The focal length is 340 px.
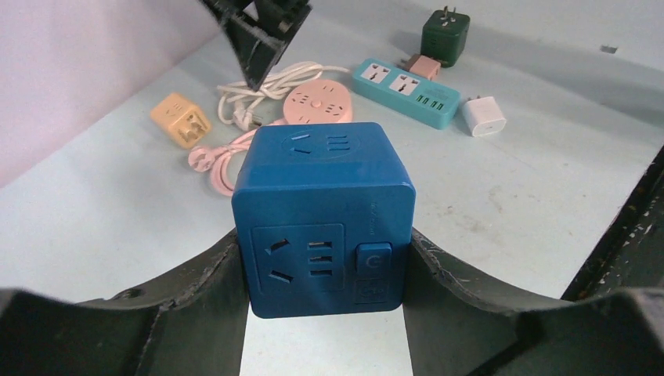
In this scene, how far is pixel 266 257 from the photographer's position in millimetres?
112

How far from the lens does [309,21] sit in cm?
63.7

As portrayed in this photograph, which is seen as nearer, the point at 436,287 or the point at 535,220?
the point at 436,287

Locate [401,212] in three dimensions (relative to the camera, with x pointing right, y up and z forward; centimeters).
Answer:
(2.2, -0.8, 10.9)

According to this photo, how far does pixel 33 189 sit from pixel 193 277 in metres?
0.630

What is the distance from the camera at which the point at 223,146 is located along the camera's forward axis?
492 millimetres

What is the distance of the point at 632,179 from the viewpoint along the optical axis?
394 mm

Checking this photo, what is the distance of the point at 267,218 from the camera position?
0.349 feet

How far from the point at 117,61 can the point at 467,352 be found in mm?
686

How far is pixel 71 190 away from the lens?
20.40 inches

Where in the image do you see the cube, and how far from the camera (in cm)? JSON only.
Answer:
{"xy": [322, 212], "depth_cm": 10.7}

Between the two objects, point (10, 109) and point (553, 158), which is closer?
point (553, 158)

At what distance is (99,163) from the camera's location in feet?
1.766

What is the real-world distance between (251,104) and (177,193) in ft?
0.565

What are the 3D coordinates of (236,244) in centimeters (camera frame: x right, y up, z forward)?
(-3.3, -1.9, 11.5)

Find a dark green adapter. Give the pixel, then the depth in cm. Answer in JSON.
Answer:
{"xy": [445, 35], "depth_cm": 48.2}

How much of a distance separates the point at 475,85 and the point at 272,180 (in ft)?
1.576

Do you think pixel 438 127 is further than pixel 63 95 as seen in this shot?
No

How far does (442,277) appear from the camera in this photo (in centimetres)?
8.6
